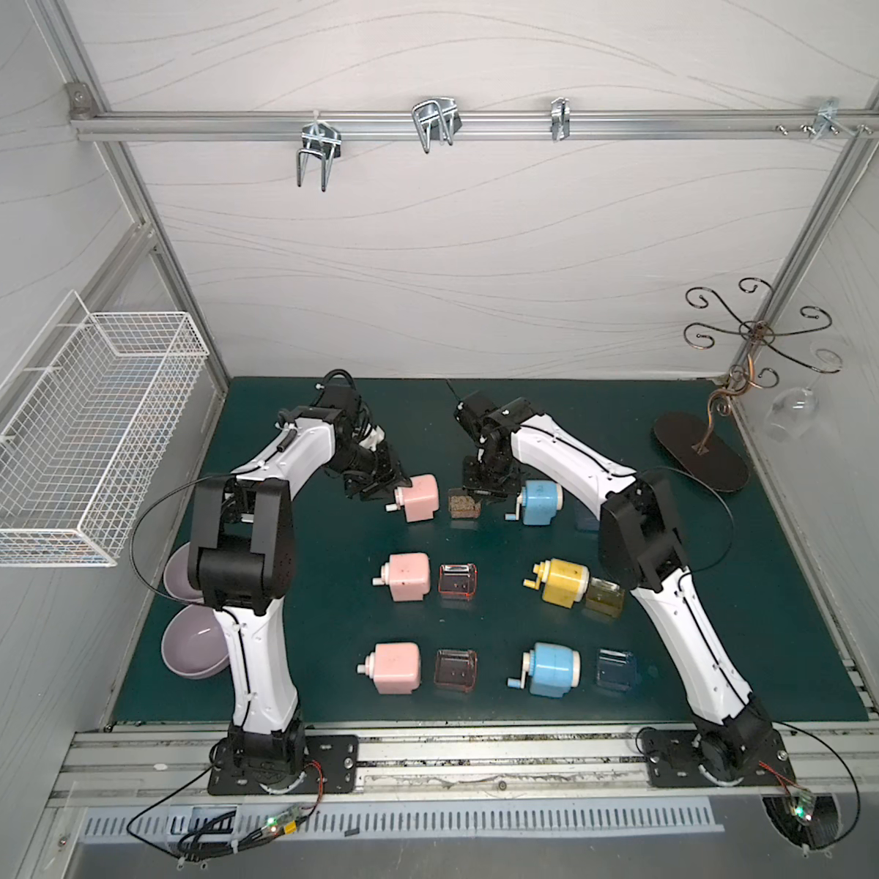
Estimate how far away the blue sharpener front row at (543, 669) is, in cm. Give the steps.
Endpoints: (543, 641), (543, 697)
Actual size ~ 7.9 cm
Size in the image = 697 - 641 = 56 px
Focal length ~ 540 px
Distance = focal length * actual size / size in the image = 540 * 7.9 / 56 = 76.2 cm
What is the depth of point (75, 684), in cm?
77.5
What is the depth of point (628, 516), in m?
0.612
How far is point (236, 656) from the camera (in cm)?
58.9
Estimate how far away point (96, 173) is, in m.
0.852
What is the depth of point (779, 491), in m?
1.109
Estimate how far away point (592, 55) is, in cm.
76.9
